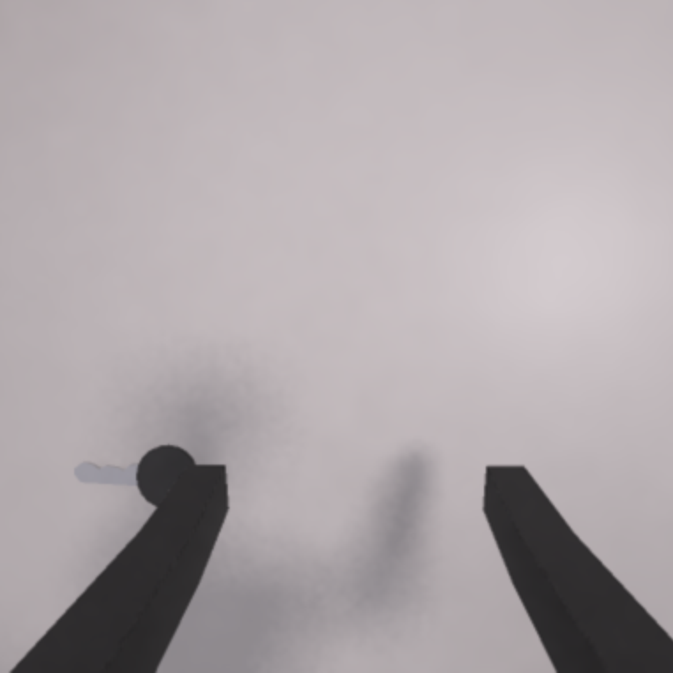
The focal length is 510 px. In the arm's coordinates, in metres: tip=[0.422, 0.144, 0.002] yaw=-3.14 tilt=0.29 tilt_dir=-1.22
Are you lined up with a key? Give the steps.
Key: at (142, 474)
Spot straight below the gripper: (372, 436)
Gap right in the image ≈ -0.093 m
Gap up in the image ≈ -0.017 m
Image right, in the arm's axes = (cos(yaw), sin(yaw)) = (cos(-3.14), sin(-3.14)) = (-1.000, -0.002)
Image up, in the arm's axes = (-sin(yaw), cos(yaw)) = (0.002, -1.000)
Move = gap right · image right + gap up · image up = -0.093 · (-1.000, -0.002) + (-0.017) · (0.002, -1.000) = (0.093, 0.017) m
New position = tip + move = (0.422, 0.144) + (0.093, 0.017) = (0.515, 0.161) m
Distance to move = √(0.093² + 0.017²) = 0.095 m
Lined up (within 0.02 m)? 0.095 ≥ 0.02, so no
